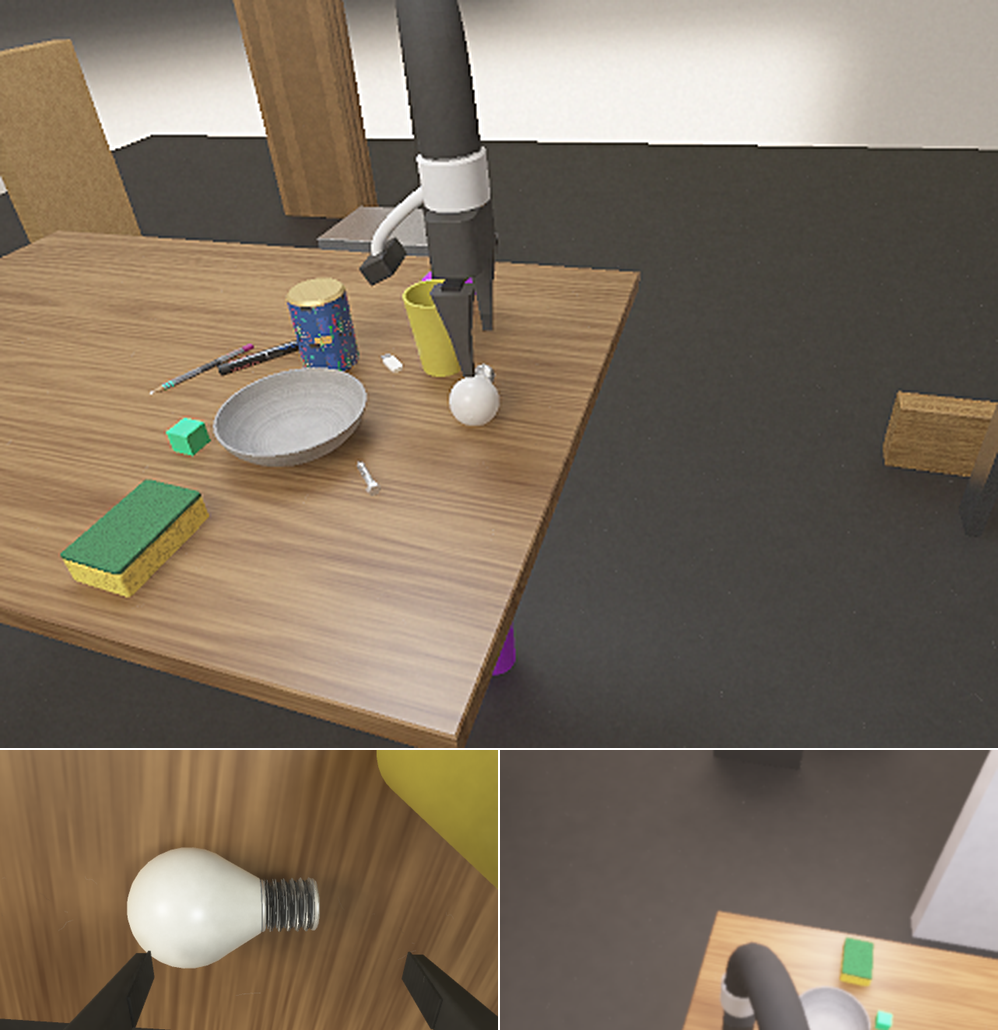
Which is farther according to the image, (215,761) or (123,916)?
(123,916)

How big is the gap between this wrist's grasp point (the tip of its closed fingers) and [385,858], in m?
0.096

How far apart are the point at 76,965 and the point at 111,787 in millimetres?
113

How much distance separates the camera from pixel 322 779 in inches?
6.71

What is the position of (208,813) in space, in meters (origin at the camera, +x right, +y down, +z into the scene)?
(-0.020, -0.038, 0.177)

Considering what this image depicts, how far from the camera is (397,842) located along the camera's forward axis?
186 mm

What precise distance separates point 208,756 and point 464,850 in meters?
0.115

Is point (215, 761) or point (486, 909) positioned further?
point (486, 909)

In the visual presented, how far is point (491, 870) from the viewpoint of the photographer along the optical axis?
8.4 cm

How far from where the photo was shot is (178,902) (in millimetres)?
140

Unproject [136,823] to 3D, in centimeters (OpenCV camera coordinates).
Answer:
(-5.6, -3.3, 17.8)

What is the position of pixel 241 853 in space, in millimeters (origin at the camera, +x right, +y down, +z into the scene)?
(-4, -19, 187)

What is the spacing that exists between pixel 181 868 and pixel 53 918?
0.336ft

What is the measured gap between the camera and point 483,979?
0.231 meters

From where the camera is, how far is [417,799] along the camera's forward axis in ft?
0.404

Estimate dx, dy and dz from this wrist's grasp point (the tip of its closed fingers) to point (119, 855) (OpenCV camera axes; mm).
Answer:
(-78, -46, 53)

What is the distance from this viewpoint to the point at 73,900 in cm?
19.6

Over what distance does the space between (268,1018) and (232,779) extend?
0.520ft

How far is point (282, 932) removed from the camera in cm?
21.0

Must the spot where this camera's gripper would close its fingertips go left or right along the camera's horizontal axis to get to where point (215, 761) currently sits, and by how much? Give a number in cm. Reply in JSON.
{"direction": "left", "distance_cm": 2.7}

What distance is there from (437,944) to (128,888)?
7.32 inches

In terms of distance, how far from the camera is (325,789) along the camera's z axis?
0.173 metres

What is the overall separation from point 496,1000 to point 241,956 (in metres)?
0.177
